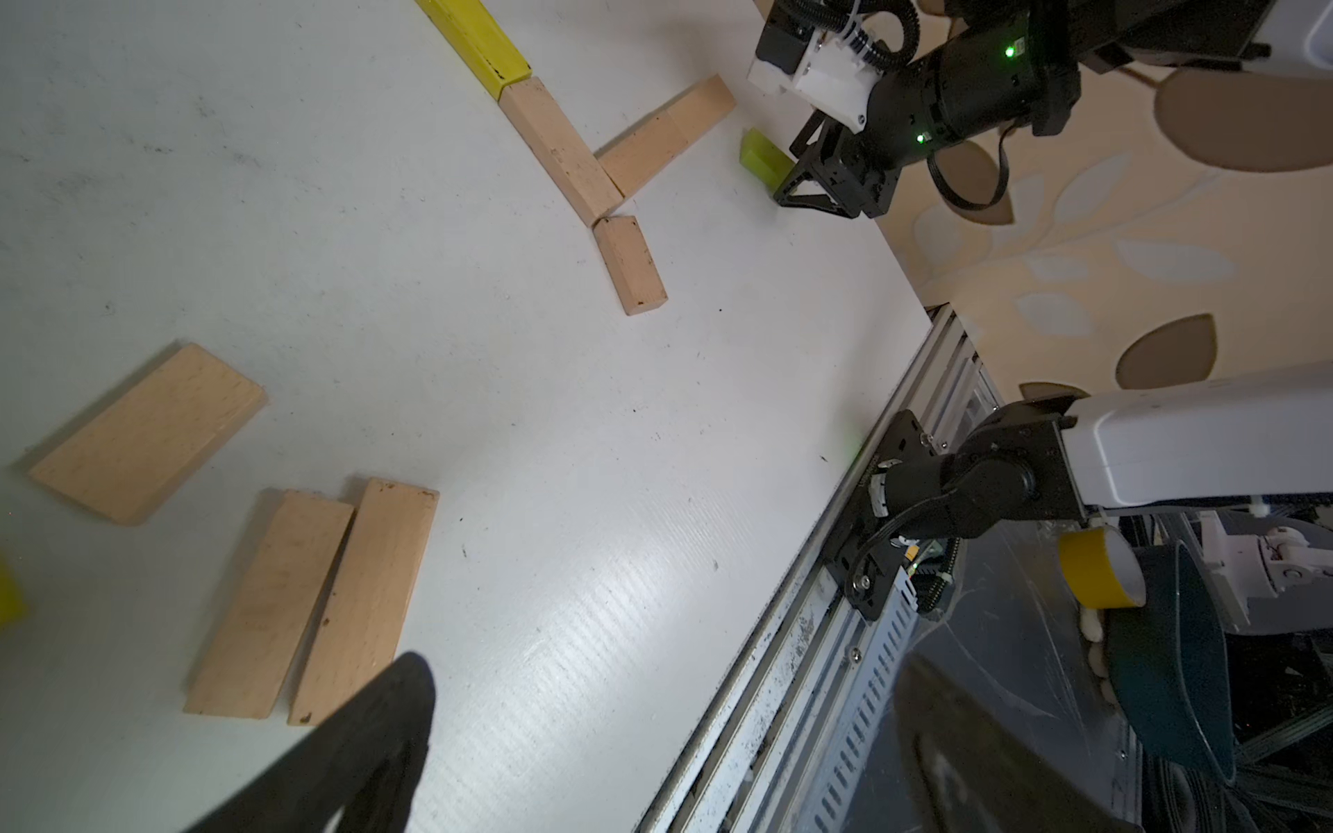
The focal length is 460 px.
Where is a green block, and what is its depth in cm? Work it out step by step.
Pixel: (766, 160)
Endpoints: (742, 141), (784, 179)
Apparent span = sqrt((784 - 742)^2 + (179 - 141)^2) = 57 px
Physical span ≈ 4.9 cm
Distance from the camera = focal length * physical span / apparent span = 460 * 4.9 / 57 = 39.5 cm
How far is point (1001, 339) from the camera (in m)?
0.57
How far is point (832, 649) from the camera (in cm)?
33.6
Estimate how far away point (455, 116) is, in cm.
27.3
